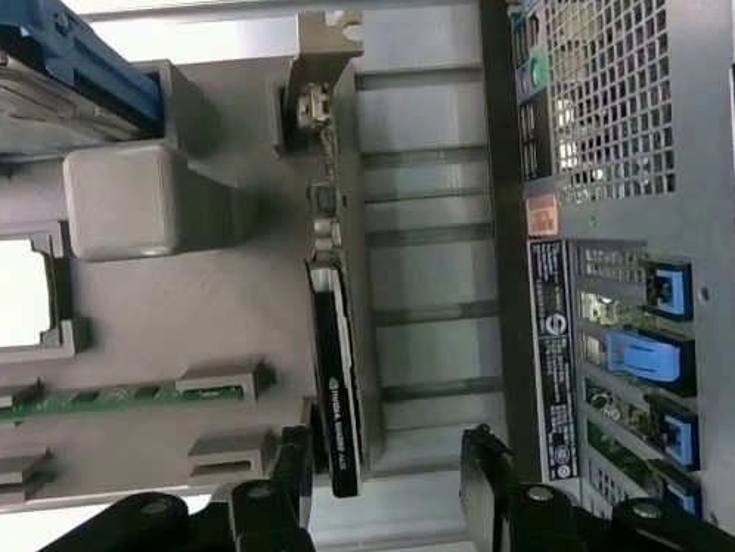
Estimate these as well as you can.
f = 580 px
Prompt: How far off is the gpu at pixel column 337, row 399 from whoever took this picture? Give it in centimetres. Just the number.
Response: 21.9

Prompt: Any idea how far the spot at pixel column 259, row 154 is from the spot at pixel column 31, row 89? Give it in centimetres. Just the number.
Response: 13.0

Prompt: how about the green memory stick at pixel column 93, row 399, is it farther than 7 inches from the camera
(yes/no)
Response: yes

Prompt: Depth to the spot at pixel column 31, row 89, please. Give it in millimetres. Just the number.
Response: 165

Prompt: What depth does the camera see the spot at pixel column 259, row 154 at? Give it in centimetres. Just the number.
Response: 28.8

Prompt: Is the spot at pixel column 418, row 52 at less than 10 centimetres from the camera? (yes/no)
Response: no

